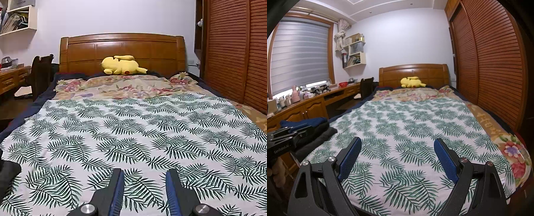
1. Distance of the floral blanket seen at (125, 86) relative to pixel (107, 30)?
0.86 m
2. Check whether the floral blanket seen at (125, 86) lies at a greater depth than the bed seen at (121, 48). (Y/N)
N
3. What is the depth value of the slatted wardrobe seen at (265, 43)?
0.89 m
4. Find how much deeper pixel (233, 25) is than pixel (157, 202) in this image.
0.84 m
5. depth check: pixel (123, 96) vs pixel (88, 22), which is farther
pixel (88, 22)
6. the depth at pixel (95, 58)?
1.98 m
